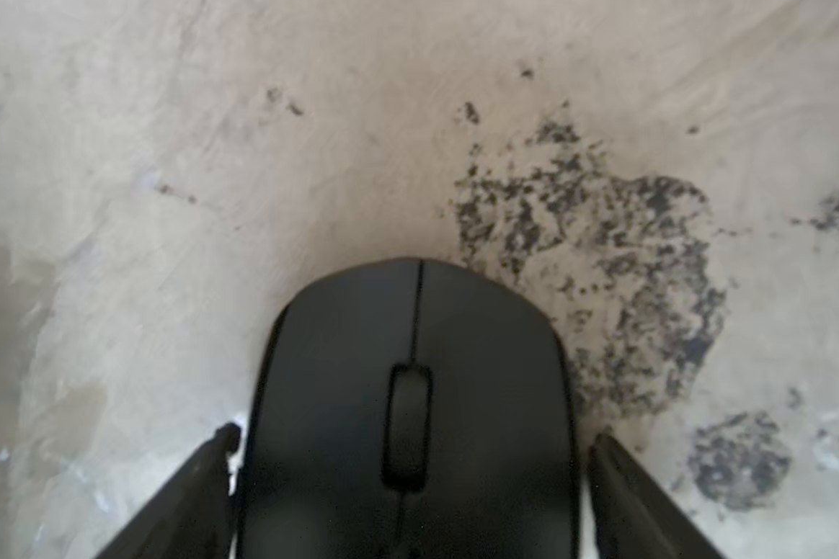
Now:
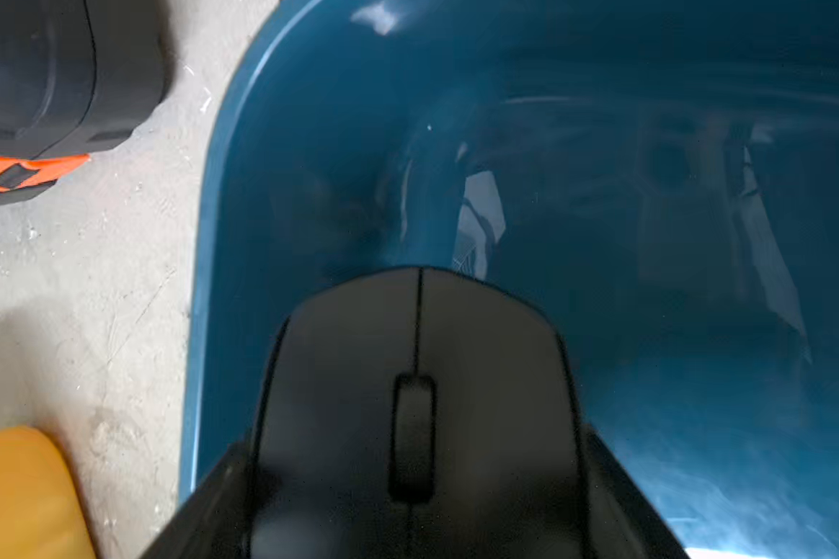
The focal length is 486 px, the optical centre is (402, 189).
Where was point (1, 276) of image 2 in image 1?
out of view
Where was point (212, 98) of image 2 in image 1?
out of view
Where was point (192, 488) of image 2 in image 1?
moved
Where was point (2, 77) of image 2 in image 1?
out of view
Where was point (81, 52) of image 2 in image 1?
out of view
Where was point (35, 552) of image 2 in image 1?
out of view
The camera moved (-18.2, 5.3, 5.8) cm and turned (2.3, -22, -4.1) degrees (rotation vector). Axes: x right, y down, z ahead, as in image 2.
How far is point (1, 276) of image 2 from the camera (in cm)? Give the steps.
In image 1: out of view, so can't triangulate
Estimated depth ~ 28.3 cm
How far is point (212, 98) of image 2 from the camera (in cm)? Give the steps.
In image 1: out of view, so can't triangulate
Estimated depth ~ 19.0 cm
